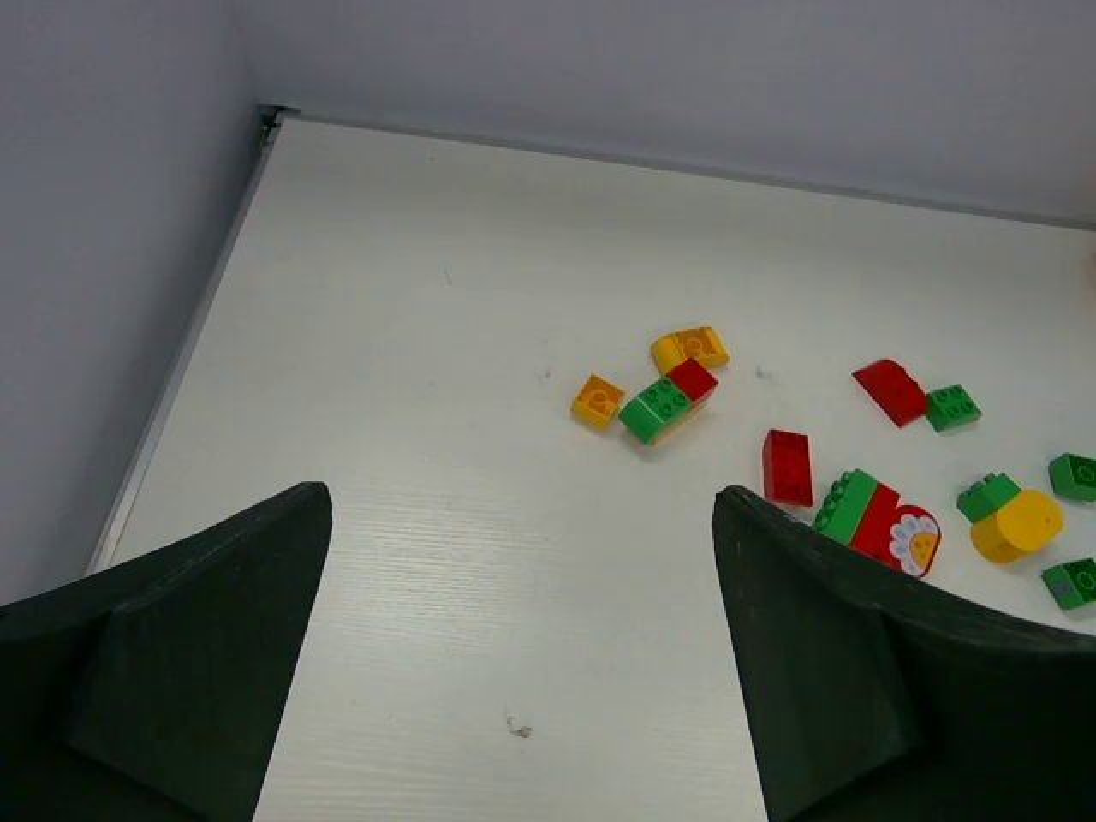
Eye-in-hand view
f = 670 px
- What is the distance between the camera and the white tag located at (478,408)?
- I don't see a white tag.
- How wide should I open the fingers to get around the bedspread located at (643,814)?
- I don't see any bedspread in this image.
